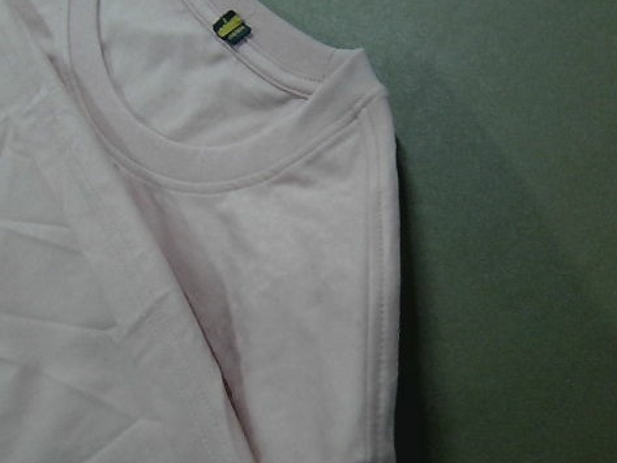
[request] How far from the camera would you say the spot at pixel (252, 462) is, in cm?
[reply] 18.2
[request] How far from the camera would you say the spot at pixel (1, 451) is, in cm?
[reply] 23.1
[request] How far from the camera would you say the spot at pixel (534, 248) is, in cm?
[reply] 21.6
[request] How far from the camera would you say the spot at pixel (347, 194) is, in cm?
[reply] 21.6
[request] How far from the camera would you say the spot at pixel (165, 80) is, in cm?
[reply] 26.0
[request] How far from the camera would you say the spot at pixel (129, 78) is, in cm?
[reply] 26.6
